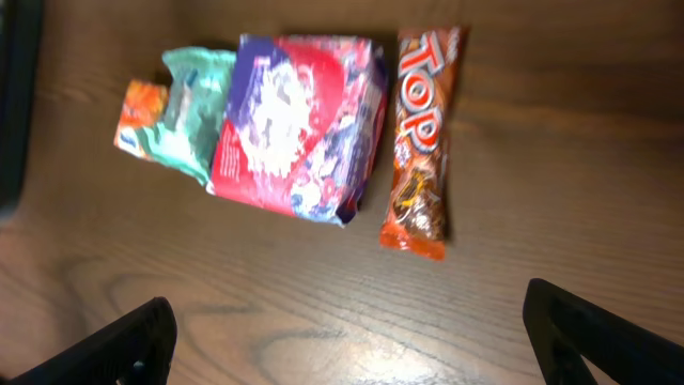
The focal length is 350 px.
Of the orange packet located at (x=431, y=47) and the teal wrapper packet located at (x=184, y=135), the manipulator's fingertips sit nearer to the orange packet.
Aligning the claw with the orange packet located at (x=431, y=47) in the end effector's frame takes 6.7 cm to the right and 6.2 cm up.
